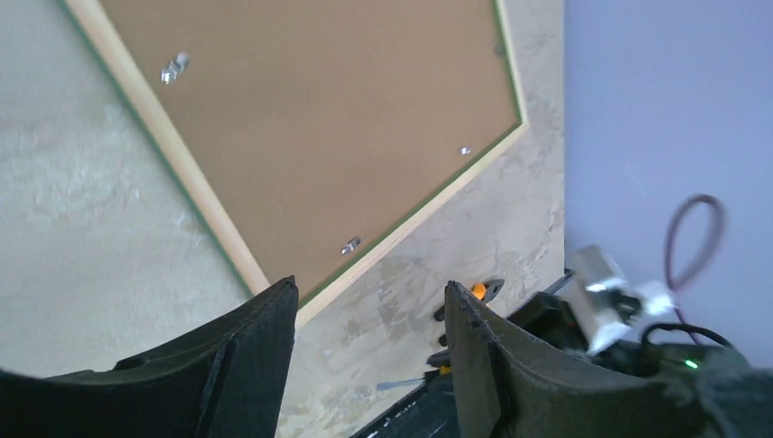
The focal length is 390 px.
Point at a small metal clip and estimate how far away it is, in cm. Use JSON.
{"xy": [178, 63], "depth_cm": 26.7}
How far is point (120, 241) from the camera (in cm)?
25.8
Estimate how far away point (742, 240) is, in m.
0.589
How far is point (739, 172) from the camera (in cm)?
57.2
